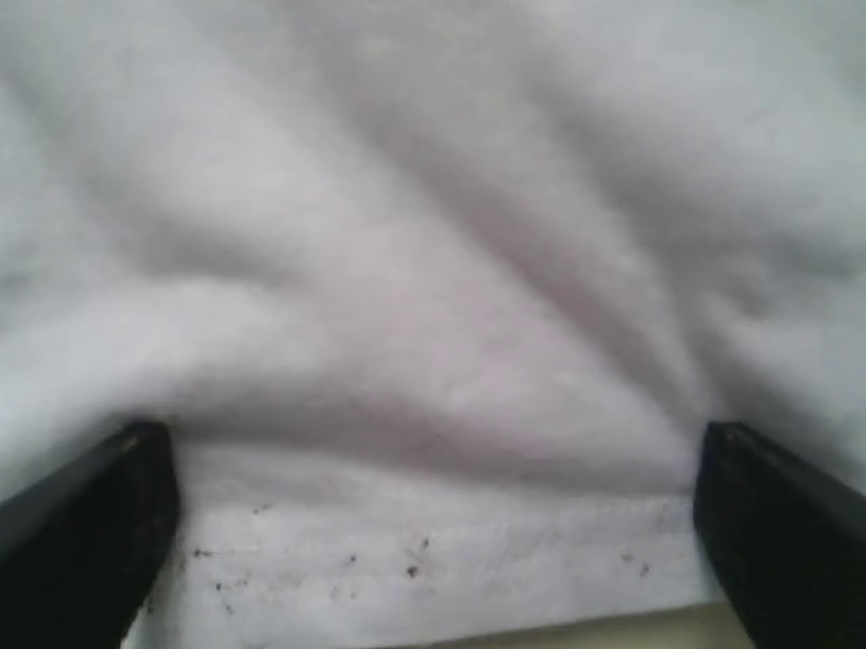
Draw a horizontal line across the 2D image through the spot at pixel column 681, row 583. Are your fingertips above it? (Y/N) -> Y
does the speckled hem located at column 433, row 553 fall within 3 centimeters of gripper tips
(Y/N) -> Y
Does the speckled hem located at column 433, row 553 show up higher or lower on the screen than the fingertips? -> lower
